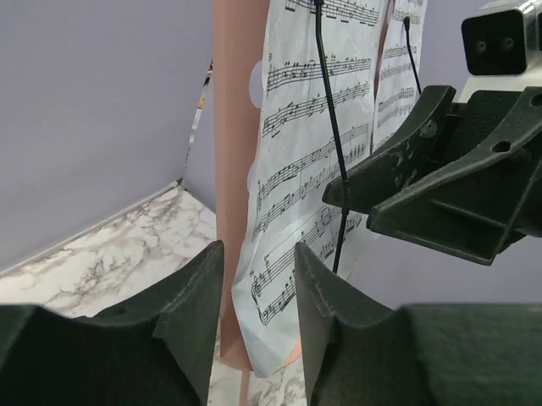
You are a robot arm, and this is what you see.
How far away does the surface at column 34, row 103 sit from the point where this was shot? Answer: ~48.2cm.
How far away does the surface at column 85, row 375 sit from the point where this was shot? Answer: ~4.5cm.
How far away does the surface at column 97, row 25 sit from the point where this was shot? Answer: ~49.8cm.
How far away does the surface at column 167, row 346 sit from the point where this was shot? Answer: ~6.9cm.
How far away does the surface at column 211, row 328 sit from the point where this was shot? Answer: ~11.5cm.
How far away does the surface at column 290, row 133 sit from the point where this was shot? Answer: ~17.4cm.
